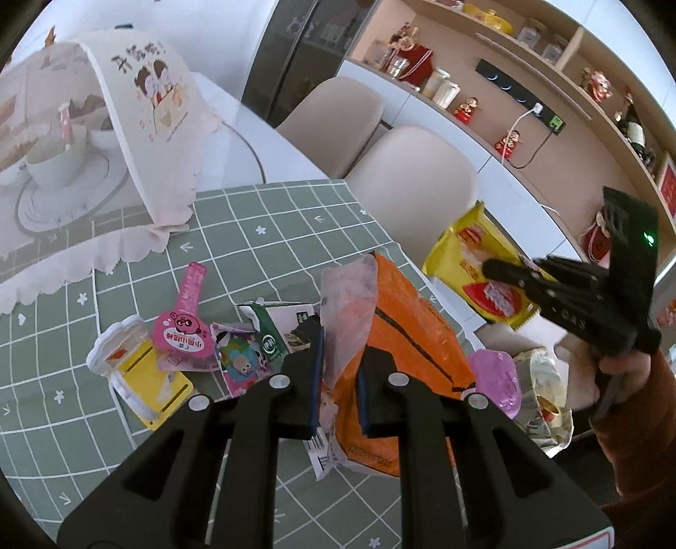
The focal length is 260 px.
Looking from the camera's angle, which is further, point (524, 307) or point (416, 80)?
point (416, 80)

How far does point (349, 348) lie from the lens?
0.316ft

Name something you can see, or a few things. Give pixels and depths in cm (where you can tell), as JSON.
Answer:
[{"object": "green grid mat", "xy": [236, 228], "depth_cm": 31.0}, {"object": "orange trash bag", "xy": [405, 333]}, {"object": "pink spoon-shaped packet", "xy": [183, 325], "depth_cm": 18.3}, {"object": "pink wrapper", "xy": [496, 376], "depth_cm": 21.1}, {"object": "cartoon wrapper", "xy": [241, 363], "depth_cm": 20.1}]

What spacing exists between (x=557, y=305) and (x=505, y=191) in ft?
2.817

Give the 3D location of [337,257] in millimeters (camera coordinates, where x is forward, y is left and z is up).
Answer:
(355, -2, 17)

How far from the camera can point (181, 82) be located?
30.6cm

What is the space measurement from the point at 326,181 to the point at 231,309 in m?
0.306

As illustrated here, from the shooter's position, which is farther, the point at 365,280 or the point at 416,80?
the point at 416,80

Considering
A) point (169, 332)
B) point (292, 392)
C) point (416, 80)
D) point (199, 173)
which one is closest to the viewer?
point (292, 392)

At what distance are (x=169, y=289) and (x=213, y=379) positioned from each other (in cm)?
10.2

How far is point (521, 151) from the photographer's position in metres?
0.855

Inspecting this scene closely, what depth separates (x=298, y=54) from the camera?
3.664 ft

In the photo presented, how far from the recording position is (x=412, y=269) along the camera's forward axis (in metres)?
0.413

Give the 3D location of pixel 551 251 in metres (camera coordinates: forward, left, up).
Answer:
(0.718, -0.802, 0.066)

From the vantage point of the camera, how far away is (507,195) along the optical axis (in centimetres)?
77.7

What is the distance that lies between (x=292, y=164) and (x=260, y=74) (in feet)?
4.961

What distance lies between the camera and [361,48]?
0.930m

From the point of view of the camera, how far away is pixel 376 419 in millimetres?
65
